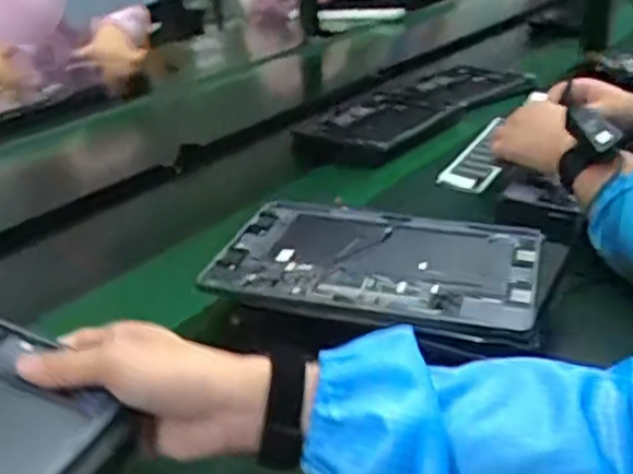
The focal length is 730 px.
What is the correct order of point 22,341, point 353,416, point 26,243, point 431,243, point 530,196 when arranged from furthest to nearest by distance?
point 26,243
point 530,196
point 431,243
point 22,341
point 353,416

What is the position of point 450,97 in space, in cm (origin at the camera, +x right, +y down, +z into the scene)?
(20.5, -21.2, 111.6)

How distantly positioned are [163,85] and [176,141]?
0.140 m

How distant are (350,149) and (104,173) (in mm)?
745

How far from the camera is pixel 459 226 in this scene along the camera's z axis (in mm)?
643

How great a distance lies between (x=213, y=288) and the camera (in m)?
0.561

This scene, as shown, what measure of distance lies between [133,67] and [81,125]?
212 millimetres

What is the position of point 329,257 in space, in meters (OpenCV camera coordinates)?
(0.011, 0.017, 0.601)

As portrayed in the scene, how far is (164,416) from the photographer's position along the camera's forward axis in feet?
1.334

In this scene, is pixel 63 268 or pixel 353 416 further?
pixel 63 268

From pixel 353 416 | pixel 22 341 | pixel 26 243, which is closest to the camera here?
pixel 353 416

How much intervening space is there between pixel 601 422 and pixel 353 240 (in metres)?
0.277

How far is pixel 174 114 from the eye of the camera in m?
1.507

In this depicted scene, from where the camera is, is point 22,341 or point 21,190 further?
point 21,190

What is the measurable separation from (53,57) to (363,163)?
0.946 metres

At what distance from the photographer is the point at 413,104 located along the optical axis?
1.117 metres

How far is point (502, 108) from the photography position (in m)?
1.058

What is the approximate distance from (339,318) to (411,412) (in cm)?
14.7

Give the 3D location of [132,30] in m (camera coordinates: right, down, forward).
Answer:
(-0.370, -0.418, 1.477)

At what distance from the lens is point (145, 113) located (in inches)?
57.97

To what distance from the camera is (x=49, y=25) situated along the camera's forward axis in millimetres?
1550

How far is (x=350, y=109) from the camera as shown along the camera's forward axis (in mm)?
1104

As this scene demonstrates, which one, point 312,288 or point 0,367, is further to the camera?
point 312,288
